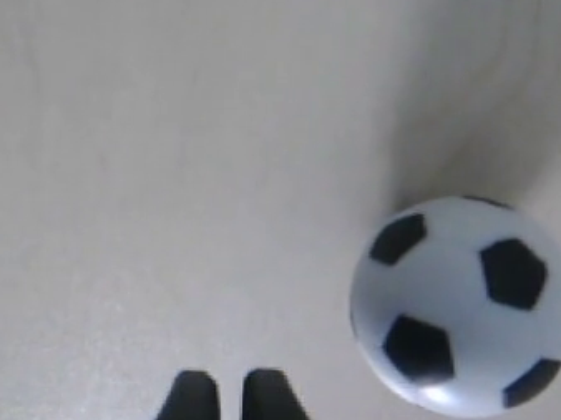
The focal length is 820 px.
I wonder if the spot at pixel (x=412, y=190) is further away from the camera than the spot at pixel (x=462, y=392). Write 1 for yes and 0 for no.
1
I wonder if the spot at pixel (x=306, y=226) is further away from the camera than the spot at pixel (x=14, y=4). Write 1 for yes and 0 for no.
1
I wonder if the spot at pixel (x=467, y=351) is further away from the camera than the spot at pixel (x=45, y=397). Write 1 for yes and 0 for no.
0
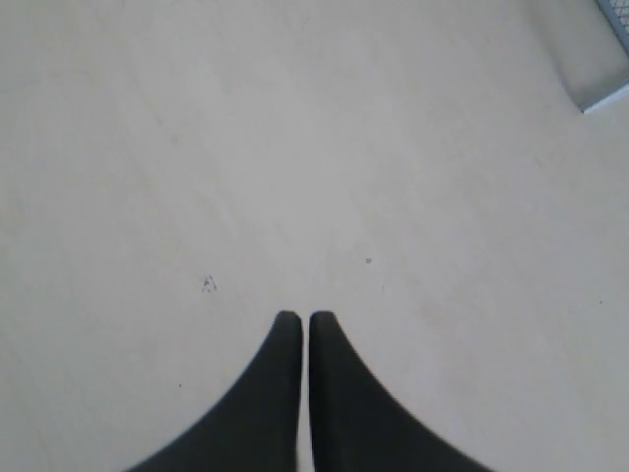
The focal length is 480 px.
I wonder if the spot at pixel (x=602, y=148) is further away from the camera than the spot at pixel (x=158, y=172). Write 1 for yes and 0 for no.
1
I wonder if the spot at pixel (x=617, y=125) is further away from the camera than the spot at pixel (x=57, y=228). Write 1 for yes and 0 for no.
1
